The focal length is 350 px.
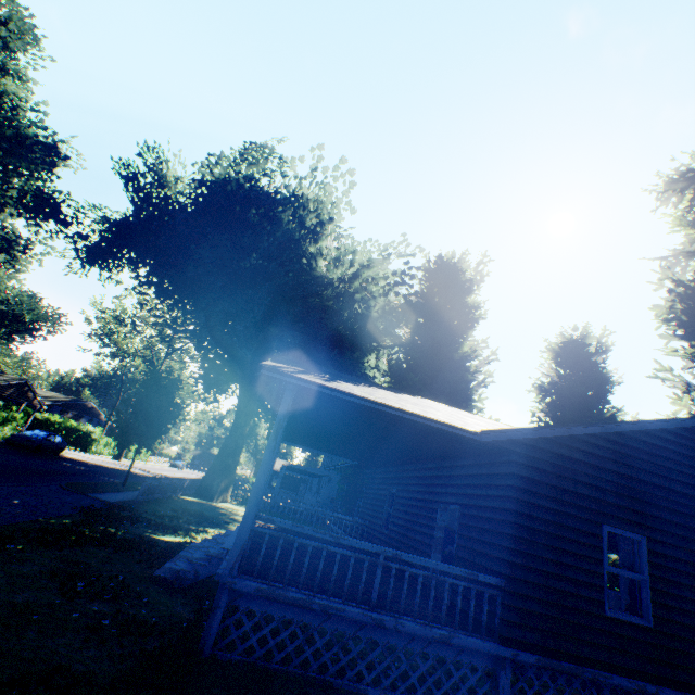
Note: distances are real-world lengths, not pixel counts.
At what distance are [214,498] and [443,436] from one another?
82.1 feet

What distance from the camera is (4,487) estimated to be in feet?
41.1

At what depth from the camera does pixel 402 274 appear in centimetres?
2055

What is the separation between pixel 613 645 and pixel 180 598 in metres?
8.42

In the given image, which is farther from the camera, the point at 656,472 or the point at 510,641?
the point at 656,472

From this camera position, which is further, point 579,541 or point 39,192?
point 39,192

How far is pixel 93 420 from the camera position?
57500 millimetres

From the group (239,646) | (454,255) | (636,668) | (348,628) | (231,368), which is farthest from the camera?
(231,368)

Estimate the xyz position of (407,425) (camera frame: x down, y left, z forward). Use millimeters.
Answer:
(1731, -1343, 7746)

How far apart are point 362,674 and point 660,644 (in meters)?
5.75

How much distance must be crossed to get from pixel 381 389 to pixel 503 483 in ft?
14.0

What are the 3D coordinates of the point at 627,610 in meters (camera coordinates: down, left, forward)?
(10.30, -10.94, 13.59)

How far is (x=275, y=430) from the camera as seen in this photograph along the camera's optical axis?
6.61 meters

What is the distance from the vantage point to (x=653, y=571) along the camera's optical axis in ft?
23.3

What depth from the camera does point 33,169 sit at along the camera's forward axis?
26656mm

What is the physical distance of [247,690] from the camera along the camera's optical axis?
15.3 ft

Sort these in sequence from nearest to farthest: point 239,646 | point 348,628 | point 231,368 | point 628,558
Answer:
point 239,646 < point 348,628 < point 628,558 < point 231,368

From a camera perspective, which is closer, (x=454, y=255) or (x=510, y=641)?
(x=510, y=641)

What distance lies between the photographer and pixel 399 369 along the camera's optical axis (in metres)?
22.5

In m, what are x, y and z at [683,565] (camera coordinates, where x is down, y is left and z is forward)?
(4.57, -7.05, 7.29)

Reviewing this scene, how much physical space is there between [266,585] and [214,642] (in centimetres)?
133

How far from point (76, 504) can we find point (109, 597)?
8.90 m

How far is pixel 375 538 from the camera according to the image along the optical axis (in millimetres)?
14195
